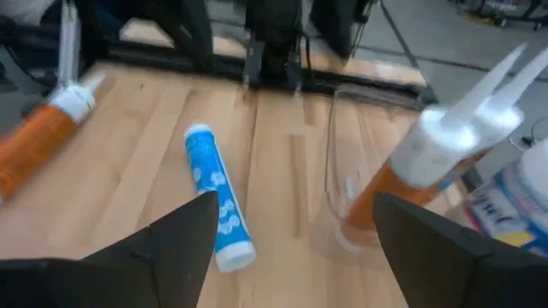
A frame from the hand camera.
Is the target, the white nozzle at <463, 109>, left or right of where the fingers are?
right
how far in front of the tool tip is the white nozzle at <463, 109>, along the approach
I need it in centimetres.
12 centimetres
